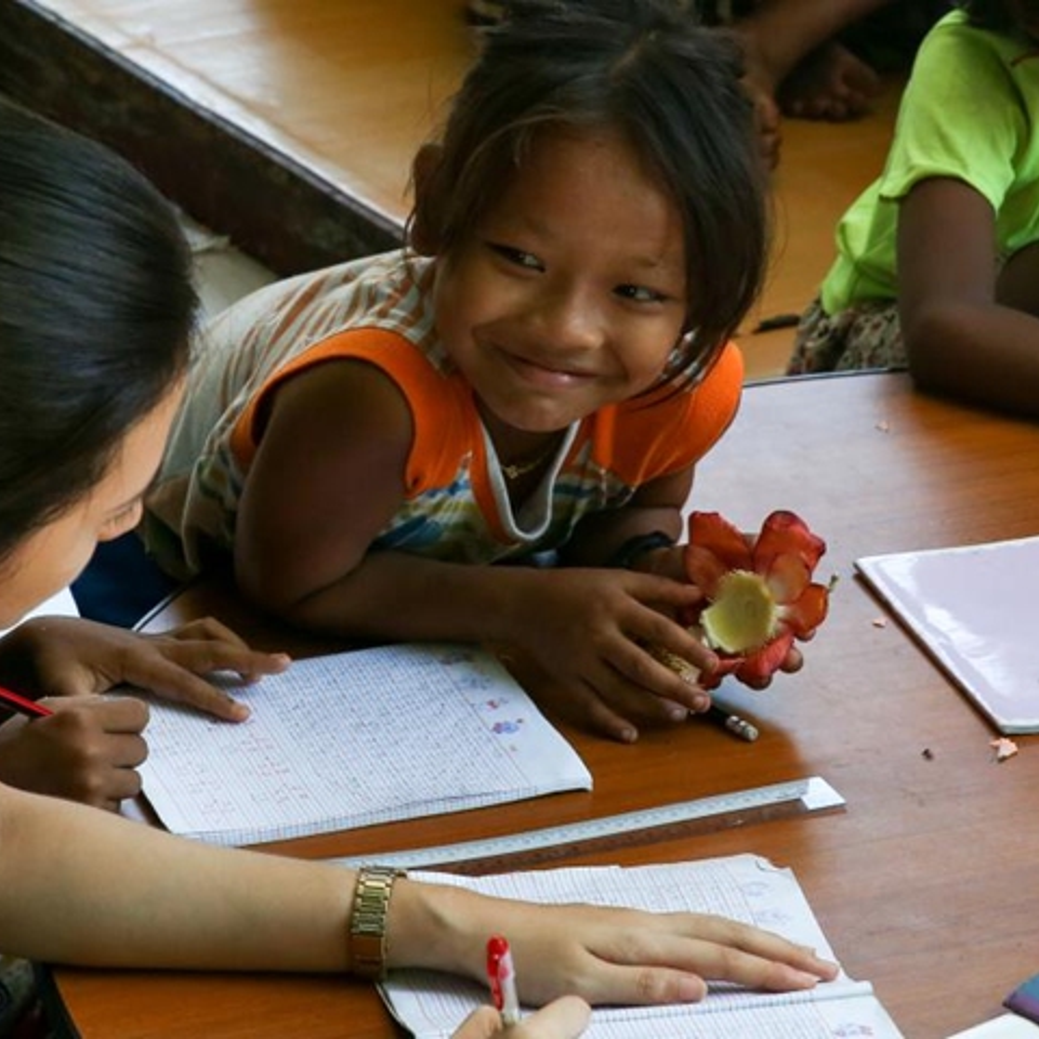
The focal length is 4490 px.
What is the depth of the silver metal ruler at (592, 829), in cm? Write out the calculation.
Endpoints: (348, 865), (830, 784)
Actual size ≈ 22.6 cm
Size in the image = √((830 − 348)² + (865 − 784)²) = 489 px
Depth = focal length × actual size / size in the image = 4490 × 22.6 / 489 = 207.5 cm
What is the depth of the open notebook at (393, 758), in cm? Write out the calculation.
Endpoints: (143, 795), (555, 727)
Actual size ≈ 19.7 cm
Size in the image = √((555 − 143)² + (795 − 727)²) = 418 px
Depth = focal length × actual size / size in the image = 4490 × 19.7 / 418 = 211.6 cm
